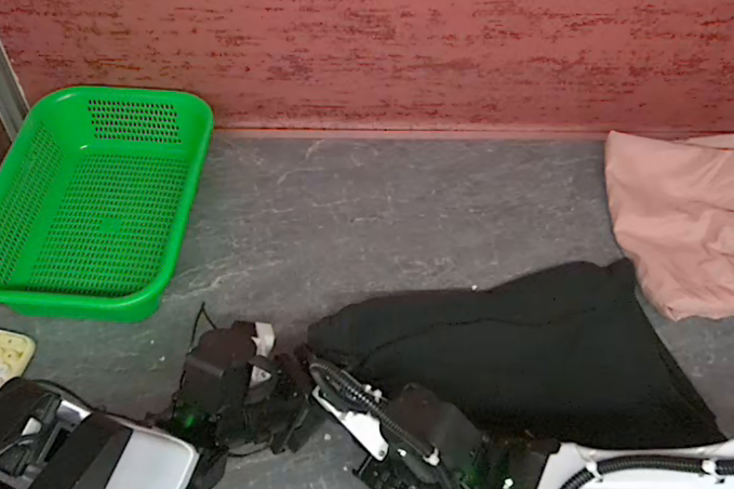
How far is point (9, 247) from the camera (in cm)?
104.8
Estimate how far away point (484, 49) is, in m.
1.136
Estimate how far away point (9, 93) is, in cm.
117.9
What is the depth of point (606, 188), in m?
1.148
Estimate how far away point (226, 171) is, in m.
1.189
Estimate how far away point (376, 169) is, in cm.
119.8
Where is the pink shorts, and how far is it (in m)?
(705, 224), 1.087 m
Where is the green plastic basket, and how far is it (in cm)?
(90, 208), 113.6 cm
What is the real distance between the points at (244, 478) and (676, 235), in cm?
66.3
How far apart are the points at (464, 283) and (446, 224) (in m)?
0.103
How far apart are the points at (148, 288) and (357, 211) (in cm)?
33.0
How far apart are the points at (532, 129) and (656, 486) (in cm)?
80.7
